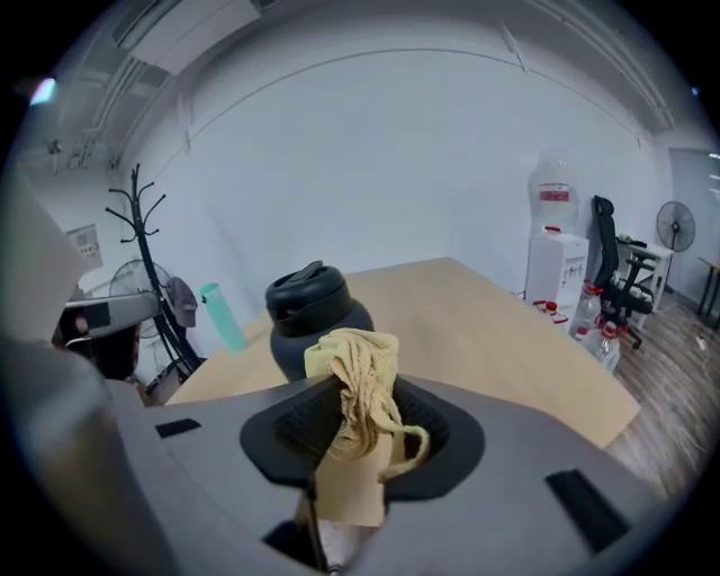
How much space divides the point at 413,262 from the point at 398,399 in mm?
1037

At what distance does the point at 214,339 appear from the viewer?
53.91 inches

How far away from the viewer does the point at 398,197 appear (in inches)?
37.23

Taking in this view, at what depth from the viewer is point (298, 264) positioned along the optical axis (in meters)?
1.158

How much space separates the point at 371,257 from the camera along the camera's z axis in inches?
43.21

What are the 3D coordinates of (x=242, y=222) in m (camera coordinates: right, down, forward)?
(-0.901, -0.495, 1.064)

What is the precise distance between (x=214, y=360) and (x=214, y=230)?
3.962ft

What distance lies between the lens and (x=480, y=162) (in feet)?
2.605

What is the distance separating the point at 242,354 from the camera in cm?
45.9

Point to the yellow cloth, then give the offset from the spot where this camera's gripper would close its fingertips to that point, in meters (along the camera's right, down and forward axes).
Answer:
(359,376), offset (0.004, -0.002, -0.013)

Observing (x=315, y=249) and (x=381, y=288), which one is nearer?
(x=381, y=288)

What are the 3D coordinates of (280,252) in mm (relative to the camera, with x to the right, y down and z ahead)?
(-596, -261, 1136)

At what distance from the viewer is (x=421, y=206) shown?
3.114ft

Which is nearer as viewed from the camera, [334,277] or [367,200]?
[334,277]

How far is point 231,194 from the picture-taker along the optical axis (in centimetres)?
98.7

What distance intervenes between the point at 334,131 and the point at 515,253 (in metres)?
1.447

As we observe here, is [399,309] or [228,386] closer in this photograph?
[228,386]

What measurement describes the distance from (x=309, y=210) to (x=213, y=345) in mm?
1694
